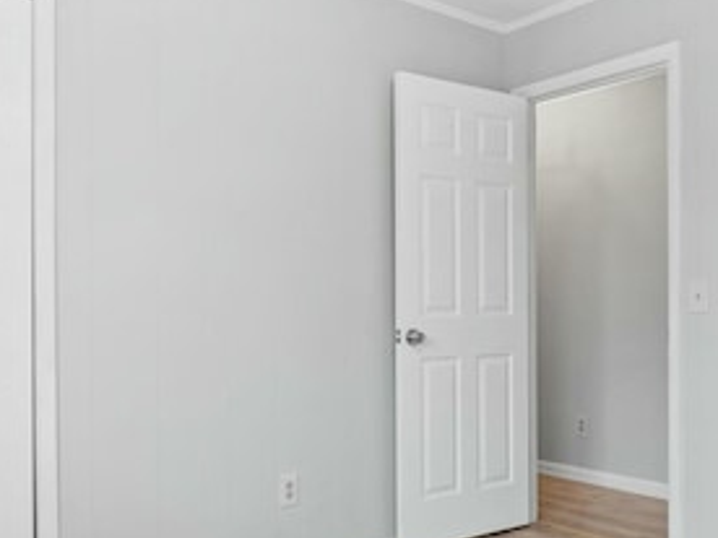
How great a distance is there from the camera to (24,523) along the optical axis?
2.55 meters

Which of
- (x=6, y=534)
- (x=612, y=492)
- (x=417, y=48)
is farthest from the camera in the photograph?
(x=612, y=492)

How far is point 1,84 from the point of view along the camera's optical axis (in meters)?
2.59

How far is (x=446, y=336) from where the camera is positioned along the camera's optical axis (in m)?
3.55

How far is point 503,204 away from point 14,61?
7.10ft

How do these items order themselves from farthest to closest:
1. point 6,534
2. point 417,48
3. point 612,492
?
1. point 612,492
2. point 417,48
3. point 6,534

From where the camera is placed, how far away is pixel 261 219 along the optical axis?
3.15 meters

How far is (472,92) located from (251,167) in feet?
3.84

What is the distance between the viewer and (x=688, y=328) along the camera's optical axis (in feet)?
10.6

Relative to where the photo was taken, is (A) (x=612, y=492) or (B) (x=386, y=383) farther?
(A) (x=612, y=492)

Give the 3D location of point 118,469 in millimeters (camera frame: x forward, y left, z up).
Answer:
(2728, 829, -694)

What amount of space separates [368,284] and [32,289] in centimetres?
139

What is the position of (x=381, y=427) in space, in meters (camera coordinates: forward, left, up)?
(3.46, -0.10, -0.70)

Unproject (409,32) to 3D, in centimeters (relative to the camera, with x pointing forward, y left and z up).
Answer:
(371, -23, 106)

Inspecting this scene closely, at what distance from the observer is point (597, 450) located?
4876 mm

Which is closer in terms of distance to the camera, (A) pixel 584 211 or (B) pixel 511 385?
(B) pixel 511 385

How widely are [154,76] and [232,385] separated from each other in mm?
1154

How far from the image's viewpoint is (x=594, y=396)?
4.91m

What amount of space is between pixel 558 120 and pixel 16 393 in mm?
3889

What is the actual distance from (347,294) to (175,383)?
85 cm

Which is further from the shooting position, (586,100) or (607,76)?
(586,100)

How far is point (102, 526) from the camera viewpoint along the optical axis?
2.68m

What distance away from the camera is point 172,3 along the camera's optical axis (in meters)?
2.97
